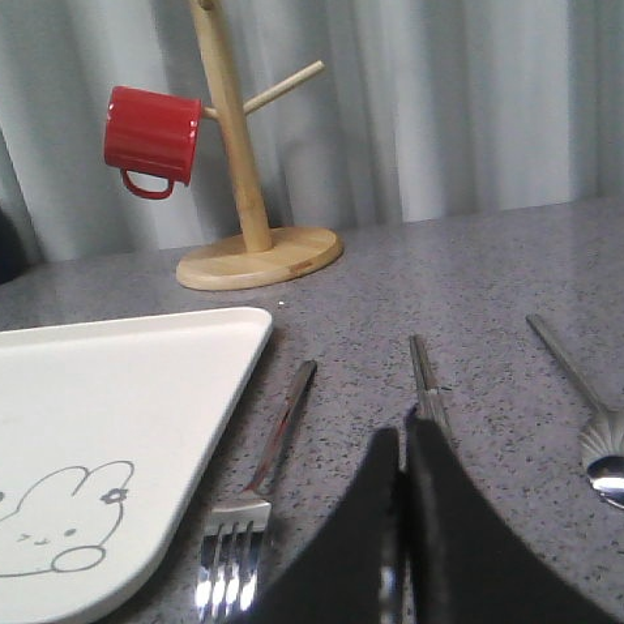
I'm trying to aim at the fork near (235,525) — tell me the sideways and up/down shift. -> left 6.3 cm / down 9.4 cm
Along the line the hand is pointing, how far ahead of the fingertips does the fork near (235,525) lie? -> about 9.8 cm
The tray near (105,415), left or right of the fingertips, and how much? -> left 16.4 cm
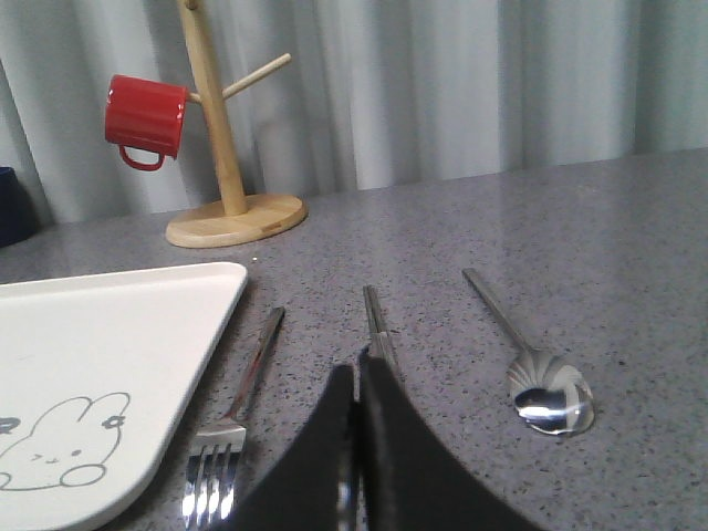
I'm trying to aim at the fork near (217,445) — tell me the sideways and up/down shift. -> left 6.3 cm / down 9.5 cm
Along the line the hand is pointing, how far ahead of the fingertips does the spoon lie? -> about 12.1 cm
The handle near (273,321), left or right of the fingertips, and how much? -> left 5.7 cm
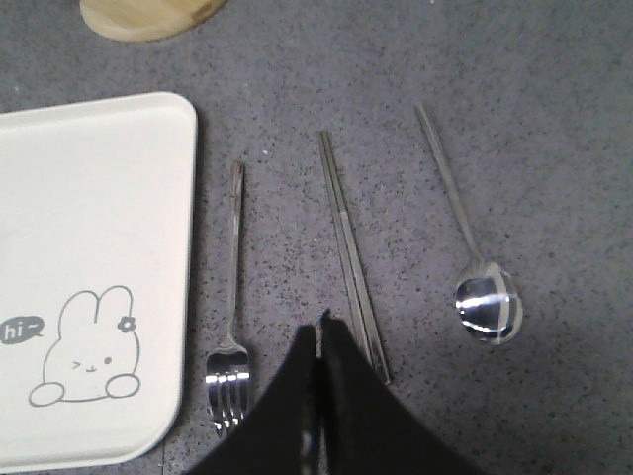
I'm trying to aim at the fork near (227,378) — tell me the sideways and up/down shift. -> left 5.2 cm / down 10.4 cm
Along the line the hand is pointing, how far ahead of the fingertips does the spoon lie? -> about 15.4 cm
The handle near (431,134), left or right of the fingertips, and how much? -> right 7.9 cm
